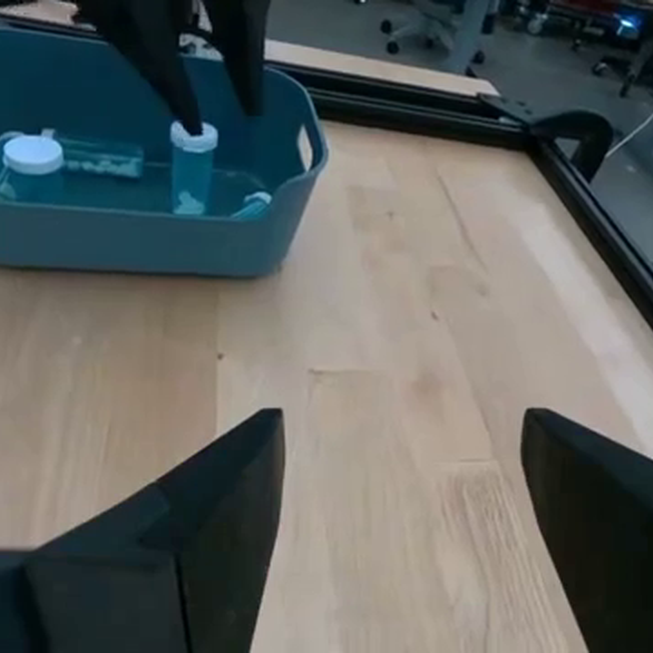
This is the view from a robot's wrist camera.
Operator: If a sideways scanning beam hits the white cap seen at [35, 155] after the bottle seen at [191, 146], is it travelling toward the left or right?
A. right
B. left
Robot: B.
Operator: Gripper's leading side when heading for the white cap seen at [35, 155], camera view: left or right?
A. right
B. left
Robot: B.
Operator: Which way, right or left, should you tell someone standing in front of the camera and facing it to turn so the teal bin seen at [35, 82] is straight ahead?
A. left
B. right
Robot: B.
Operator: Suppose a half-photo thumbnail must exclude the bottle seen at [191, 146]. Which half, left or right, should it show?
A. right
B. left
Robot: A.
